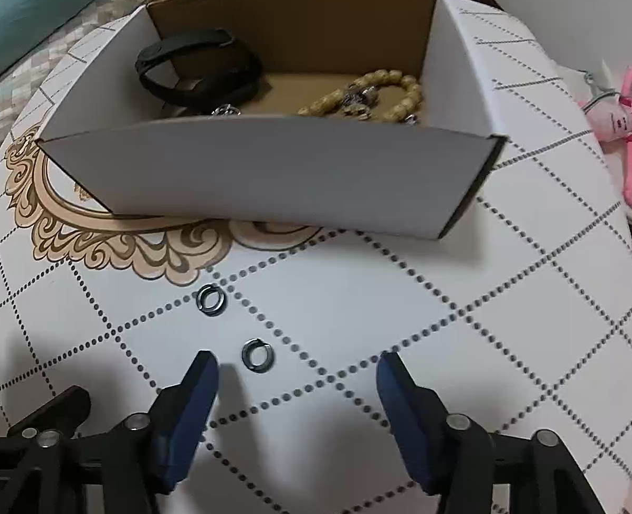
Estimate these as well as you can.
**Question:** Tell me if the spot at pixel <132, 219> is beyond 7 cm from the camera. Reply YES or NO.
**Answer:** YES

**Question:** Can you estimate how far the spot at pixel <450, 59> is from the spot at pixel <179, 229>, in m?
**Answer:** 0.151 m

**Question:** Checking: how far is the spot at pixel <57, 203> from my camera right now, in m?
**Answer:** 0.164 m

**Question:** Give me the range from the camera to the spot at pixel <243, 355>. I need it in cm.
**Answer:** 12.5 cm

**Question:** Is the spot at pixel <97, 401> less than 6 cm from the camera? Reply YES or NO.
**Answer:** NO

